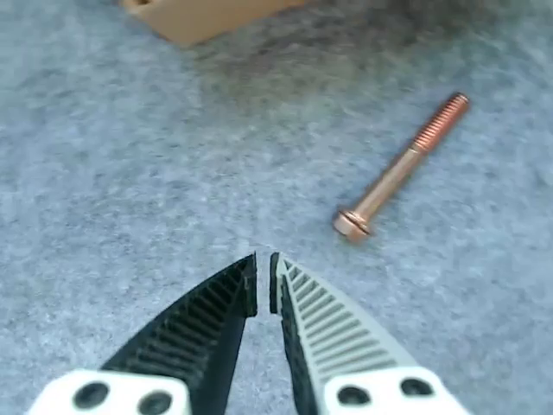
<question>What's the range from the camera to the point at (x=128, y=212)?</question>
<answer>Its depth is about 17.4 cm.</answer>
<question>What's the range from the camera to the copper bolt seen at (x=403, y=167)?</question>
<answer>Its depth is about 15.8 cm.</answer>
<question>What's the range from the camera to the grey worktop seen at (x=130, y=172)?</question>
<answer>Its depth is about 17.0 cm.</answer>
<question>What's the range from the camera to the point at (x=375, y=74)?</question>
<answer>Its depth is about 15.9 cm.</answer>
